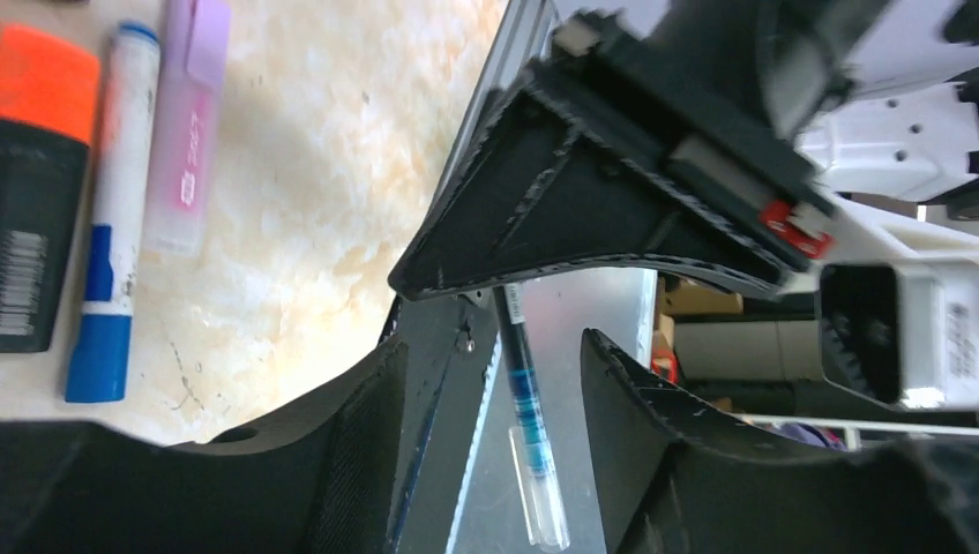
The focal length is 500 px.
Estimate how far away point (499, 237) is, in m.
0.162
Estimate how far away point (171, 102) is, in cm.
20.0
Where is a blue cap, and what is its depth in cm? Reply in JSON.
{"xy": [99, 357], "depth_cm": 17.3}
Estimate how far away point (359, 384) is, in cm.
10.0
